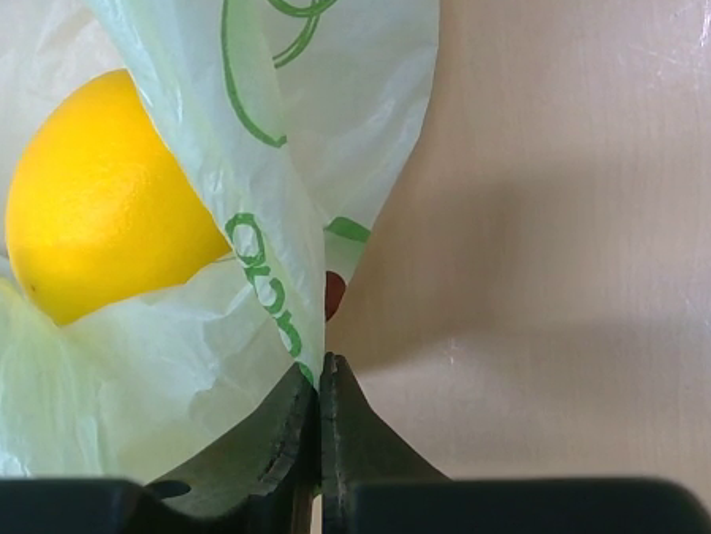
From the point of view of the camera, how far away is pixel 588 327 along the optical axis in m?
0.173

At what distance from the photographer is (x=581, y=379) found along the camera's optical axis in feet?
0.577

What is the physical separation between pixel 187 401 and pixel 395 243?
0.079 meters

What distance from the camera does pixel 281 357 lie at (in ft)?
0.465

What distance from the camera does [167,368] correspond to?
144mm

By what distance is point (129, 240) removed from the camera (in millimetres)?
154

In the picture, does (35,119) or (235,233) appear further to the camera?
(35,119)

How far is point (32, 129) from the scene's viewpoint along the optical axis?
23.2cm

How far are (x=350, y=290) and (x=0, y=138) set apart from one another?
0.154 metres

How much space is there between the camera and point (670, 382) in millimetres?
167

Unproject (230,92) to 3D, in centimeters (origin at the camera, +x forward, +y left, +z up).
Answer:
(11.8, 2.4, 3.3)

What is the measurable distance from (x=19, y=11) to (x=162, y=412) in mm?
171

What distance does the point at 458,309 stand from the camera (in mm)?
186

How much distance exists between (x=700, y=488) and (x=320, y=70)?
0.156m

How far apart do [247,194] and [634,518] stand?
99 mm

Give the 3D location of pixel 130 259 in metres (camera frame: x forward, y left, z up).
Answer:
(0.155, 0.056, 0.002)

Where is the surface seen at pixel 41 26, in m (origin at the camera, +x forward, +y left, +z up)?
(0.222, 0.112, 0.086)

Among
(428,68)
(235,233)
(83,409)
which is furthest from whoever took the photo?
(428,68)

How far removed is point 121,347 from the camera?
0.483ft

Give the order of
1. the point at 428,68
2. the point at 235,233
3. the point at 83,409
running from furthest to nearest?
the point at 428,68
the point at 83,409
the point at 235,233

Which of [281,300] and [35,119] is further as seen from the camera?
[35,119]

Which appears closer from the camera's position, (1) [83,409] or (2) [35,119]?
(1) [83,409]

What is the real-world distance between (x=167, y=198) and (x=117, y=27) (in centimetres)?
4.9
